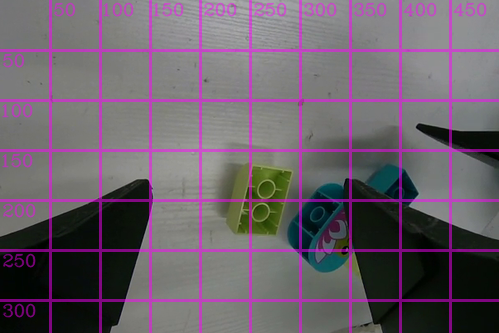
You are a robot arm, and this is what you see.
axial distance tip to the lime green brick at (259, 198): 0.029 meters
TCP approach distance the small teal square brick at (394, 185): 0.061 meters
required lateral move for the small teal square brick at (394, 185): right
